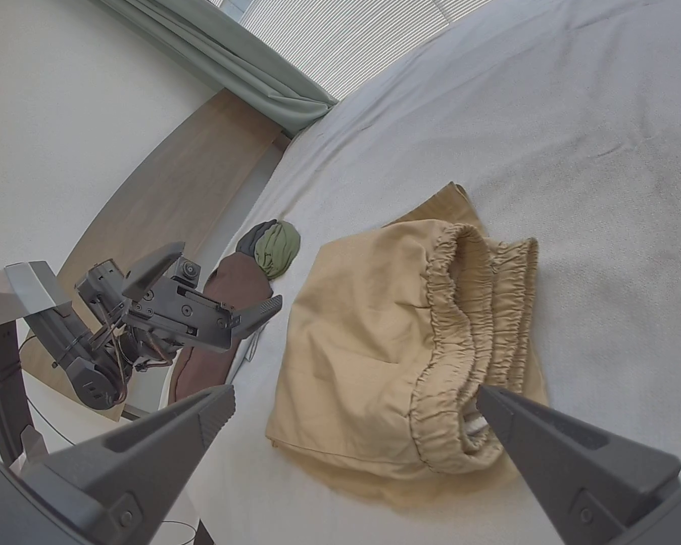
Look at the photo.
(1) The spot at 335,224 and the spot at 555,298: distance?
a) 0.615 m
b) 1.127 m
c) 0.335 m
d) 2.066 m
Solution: c)
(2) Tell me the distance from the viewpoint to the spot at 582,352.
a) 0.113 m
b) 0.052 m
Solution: a)
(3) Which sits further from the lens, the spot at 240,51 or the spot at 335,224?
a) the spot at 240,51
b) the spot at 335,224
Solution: a)
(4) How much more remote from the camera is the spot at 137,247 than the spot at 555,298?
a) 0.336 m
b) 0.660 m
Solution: b)
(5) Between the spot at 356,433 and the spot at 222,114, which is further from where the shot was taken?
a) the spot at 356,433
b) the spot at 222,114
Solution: b)
